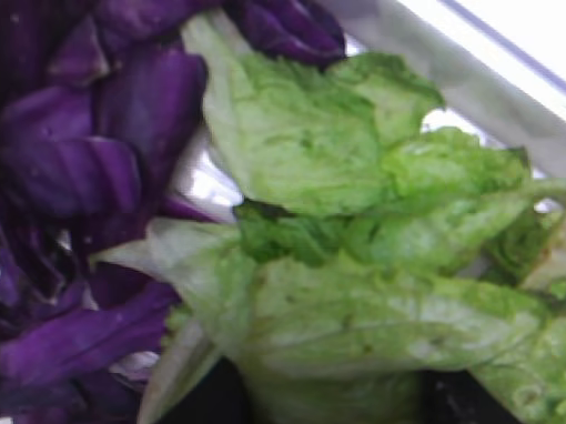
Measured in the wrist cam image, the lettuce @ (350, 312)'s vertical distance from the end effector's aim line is 3.2 cm up.
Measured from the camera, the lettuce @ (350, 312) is 8.9 cm away.
